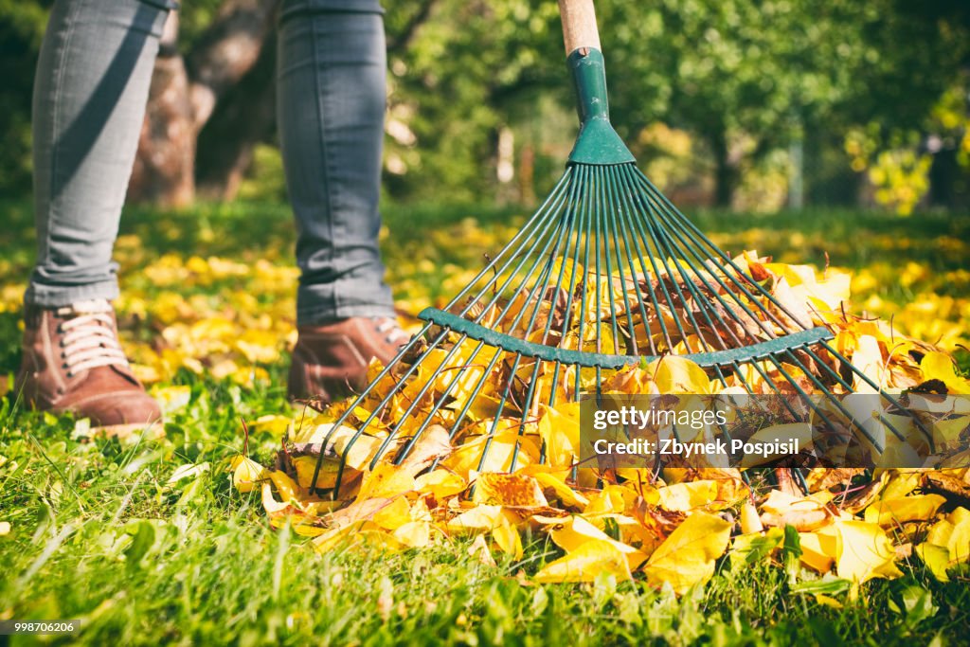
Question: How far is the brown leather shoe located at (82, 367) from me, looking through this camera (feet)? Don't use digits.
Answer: Four feet.

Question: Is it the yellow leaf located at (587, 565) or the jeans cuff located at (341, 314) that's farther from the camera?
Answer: The jeans cuff.

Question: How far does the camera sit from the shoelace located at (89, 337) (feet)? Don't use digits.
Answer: Five feet.

